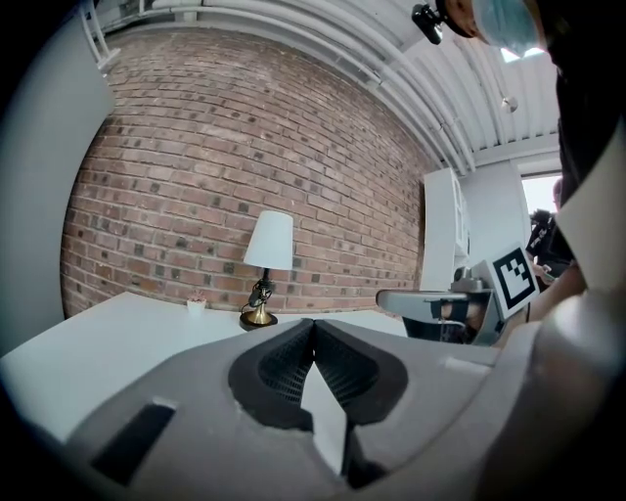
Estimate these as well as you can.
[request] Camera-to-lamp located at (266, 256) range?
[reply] Approx. 16.2 inches.
